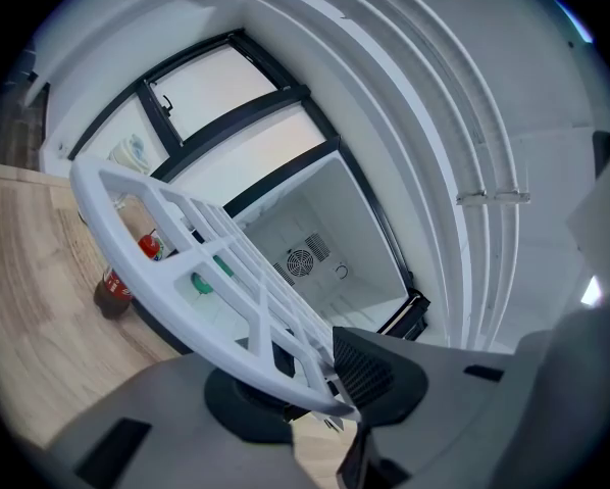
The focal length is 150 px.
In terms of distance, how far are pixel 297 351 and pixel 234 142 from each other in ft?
3.482

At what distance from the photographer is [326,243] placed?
47.1 centimetres

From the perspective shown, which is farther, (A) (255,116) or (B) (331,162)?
(A) (255,116)

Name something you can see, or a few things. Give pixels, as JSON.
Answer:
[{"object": "cola bottle", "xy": [114, 287]}, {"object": "shelf", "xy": [184, 241]}]

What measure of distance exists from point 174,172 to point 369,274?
106.5 cm

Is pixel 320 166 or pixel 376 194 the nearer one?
pixel 320 166

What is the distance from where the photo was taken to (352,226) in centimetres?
34.0

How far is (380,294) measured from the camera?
1.250 feet

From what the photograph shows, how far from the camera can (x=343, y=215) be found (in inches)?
13.57

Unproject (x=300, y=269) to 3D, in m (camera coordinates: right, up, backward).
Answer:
(-0.014, -0.073, -0.451)

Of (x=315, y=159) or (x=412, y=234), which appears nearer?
(x=315, y=159)

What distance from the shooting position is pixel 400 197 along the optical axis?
832mm

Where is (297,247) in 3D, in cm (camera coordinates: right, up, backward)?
(-2.2, -0.9, -44.7)

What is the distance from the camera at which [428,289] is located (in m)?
1.093

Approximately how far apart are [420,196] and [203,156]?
4.362 feet

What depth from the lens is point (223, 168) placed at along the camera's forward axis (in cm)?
78.6

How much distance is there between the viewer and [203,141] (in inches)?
26.24

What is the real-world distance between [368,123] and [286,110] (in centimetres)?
54.6
